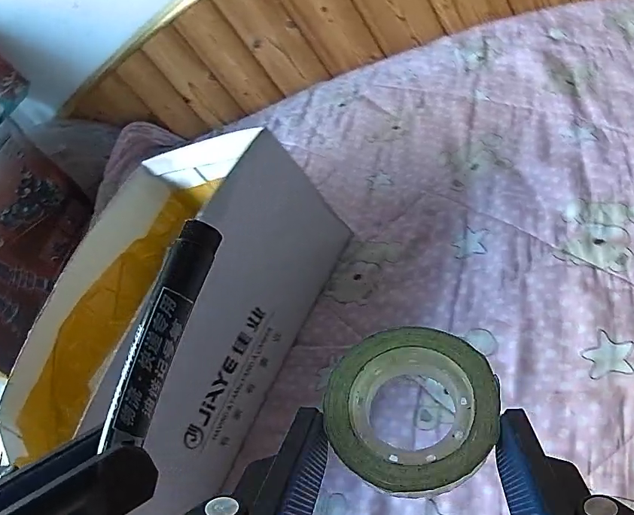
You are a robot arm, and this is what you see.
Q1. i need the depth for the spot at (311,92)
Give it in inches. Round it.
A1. 25

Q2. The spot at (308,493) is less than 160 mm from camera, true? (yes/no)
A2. yes

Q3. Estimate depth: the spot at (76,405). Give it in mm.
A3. 420

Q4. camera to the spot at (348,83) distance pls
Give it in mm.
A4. 585

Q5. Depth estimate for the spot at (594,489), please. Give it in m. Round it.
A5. 0.16

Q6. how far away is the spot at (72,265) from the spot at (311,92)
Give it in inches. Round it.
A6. 16

